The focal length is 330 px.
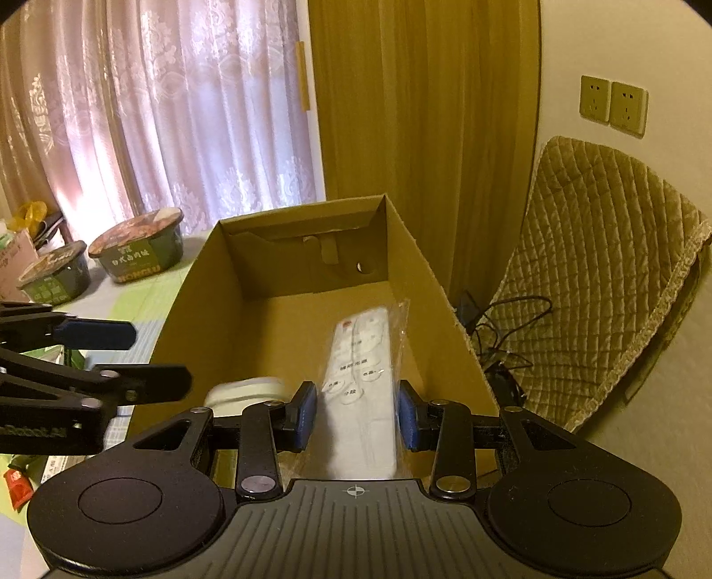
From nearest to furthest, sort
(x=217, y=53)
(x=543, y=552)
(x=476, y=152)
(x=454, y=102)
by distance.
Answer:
1. (x=543, y=552)
2. (x=454, y=102)
3. (x=476, y=152)
4. (x=217, y=53)

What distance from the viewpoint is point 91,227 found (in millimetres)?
1273

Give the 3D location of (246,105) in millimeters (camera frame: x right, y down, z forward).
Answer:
(-475, -873, 1185)

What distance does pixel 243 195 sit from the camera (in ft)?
4.782

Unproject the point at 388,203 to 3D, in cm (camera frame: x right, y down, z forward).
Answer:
(3.7, -12.4, 38.0)

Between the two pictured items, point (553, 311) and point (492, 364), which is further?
point (492, 364)

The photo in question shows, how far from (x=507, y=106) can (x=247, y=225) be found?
62.0 centimetres

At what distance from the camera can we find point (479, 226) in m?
0.780

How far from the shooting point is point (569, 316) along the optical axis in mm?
552

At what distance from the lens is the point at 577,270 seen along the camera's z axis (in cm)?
52.6

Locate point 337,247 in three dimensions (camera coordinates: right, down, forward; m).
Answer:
(-0.025, -0.077, 0.421)

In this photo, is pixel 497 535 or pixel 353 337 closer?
pixel 497 535

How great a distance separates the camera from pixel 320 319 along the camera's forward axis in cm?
42.2

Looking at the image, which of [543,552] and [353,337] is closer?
[543,552]

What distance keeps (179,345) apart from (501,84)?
2.476 ft

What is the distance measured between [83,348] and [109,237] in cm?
49.1

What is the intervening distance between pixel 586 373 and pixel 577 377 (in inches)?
1.17

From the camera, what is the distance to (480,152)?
0.655m

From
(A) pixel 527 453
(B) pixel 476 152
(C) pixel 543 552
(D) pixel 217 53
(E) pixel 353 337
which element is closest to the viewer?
(C) pixel 543 552

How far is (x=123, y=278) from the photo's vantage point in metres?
0.521

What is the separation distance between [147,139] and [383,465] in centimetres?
165.1

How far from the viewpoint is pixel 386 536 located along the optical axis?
4.5cm

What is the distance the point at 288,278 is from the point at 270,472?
39.5cm
